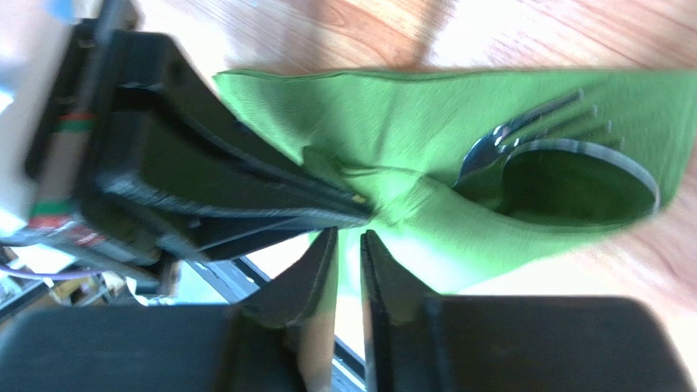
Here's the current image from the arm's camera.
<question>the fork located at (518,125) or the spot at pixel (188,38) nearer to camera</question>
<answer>The fork located at (518,125).</answer>
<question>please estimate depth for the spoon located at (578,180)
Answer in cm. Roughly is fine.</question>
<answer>I'd estimate 12 cm.</answer>
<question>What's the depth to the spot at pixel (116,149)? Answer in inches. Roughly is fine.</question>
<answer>Somewhere near 4 in.</answer>
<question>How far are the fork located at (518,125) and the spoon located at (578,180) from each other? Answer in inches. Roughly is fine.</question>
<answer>Roughly 1 in in a straight line.</answer>
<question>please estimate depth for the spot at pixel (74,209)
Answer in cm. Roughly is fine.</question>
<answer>It's 9 cm away.</answer>
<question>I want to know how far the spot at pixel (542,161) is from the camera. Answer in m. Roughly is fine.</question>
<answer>Depth: 0.12 m.</answer>
